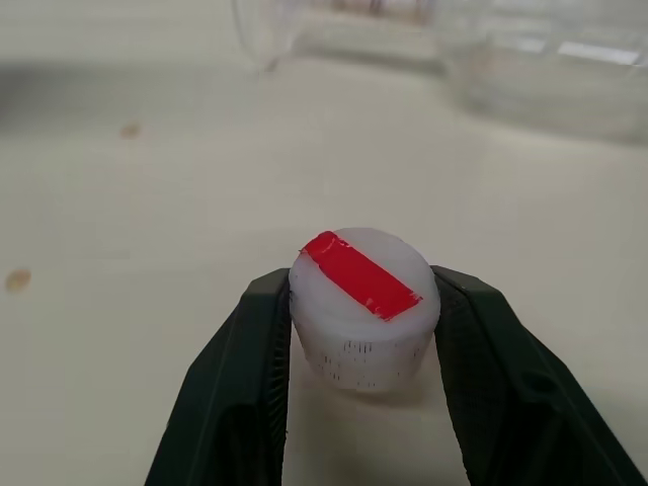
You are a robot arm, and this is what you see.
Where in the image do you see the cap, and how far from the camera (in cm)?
(363,303), 8.1 centimeters
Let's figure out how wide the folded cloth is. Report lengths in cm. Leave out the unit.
folded cloth not found
